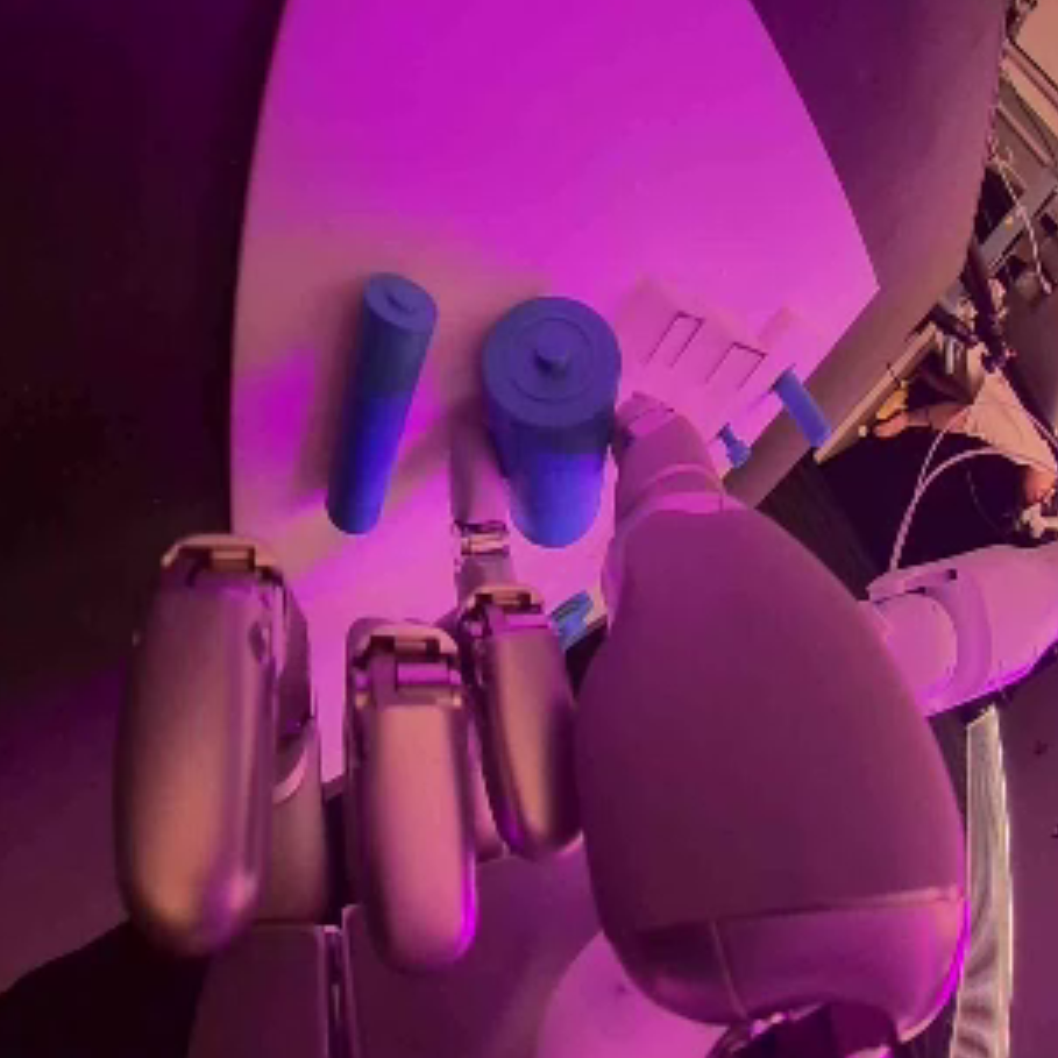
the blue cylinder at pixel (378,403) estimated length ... 0.049 m
